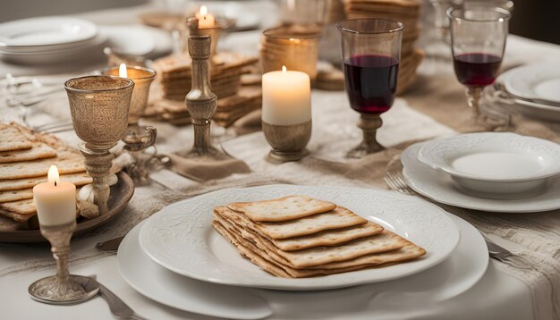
What's the z-distance of the round white plate with rim at pixel x=225, y=265 from the camera? Use meters.
0.98
What's the z-distance of the wine glass with red wine at pixel x=369, y=72 from the camera? Use meters.
1.28
What's the z-distance of the silver candle holder at pixel x=201, y=101 from the camera? Use meters.
1.28
What's the z-distance of the surface at x=547, y=238 from the camera? Use meters.
1.07
What's the z-distance of the surface at x=232, y=108 from the camera? Use meters.
1.40
What's the z-distance of the surface at x=381, y=208 from the camera? Use meters.
1.08
Guess how far the surface at x=4, y=66 is from the lens. Use meters.
1.50
Not the pixel distance, the real one: how far is the round white plate with rim at pixel x=225, y=265 from the silver candle holder at pixel x=201, y=101? Use meters.
0.34
